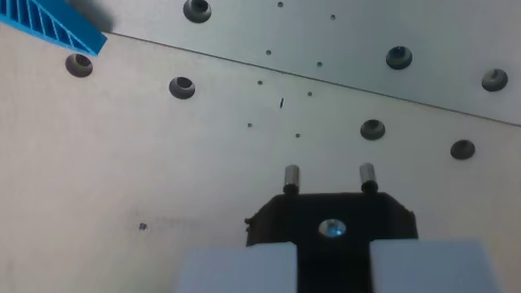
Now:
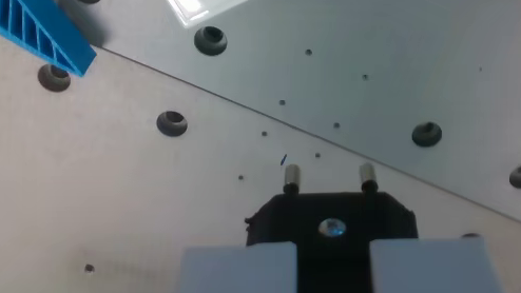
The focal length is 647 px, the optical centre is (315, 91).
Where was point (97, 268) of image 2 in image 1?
[149, 225]
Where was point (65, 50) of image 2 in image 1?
[80, 37]
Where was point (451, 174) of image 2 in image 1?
[430, 89]
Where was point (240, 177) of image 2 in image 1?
[249, 125]
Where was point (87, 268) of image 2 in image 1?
[140, 226]
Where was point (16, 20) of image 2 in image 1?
[35, 18]
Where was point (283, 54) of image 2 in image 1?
[259, 10]
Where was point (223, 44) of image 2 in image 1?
[208, 12]
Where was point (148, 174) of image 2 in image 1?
[172, 135]
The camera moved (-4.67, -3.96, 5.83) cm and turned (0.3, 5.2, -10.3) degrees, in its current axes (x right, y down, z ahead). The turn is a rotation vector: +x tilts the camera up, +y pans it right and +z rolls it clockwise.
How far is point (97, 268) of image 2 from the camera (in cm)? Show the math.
In image 1: (149, 225)
Lens distortion: small
With the camera's turn undone = (149, 225) rotated by (-0.3, -5.2, 10.3) degrees = (62, 194)
Parallax in y = 194 − 268 = -74 px
Pixels from centre = 194 − 91 = 103 px
Depth = (focal length × move down − pixels from centre × move ahead) ÷ parallax = (647 × (-3.96) − 103 × 5.83) ÷ (-74) = (-2562.12 − 600.49) ÷ (-74) = -3162.61 ÷ (-74) = 42.7 cm
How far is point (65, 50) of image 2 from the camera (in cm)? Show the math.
In image 1: (80, 37)
Lens distortion: small
With the camera's turn undone = (80, 37) rotated by (-0.3, -5.2, 10.3) degrees = (25, -10)
Parallax in y = -10 − 50 = -60 px
Pixels from centre = -10 − 91 = -101 px
Depth = (focal length × move down − pixels from centre × move ahead) ÷ parallax = (647 × (-3.96) − (-101) × 5.83) ÷ (-60) = (-2562.12 − (-588.83)) ÷ (-60) = -1973.29 ÷ (-60) = 32.9 cm
